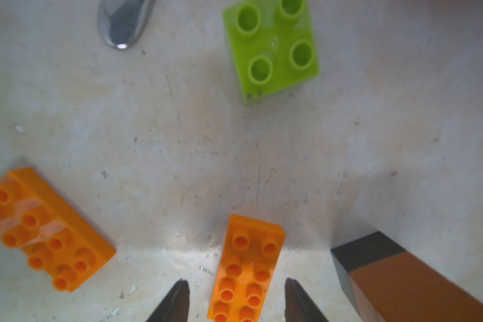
Input: Suppose the orange brick at pixel (x=39, y=225) is rotated so it points at the lime green brick at pixel (x=268, y=27). Does it then point right or left in the camera's view?
Output: right
Input: If the orange brick at pixel (x=39, y=225) had been mistakenly moved to exactly where the lime green brick at pixel (x=268, y=27) is, which way would it need to go back in the image, left or right?
Output: left
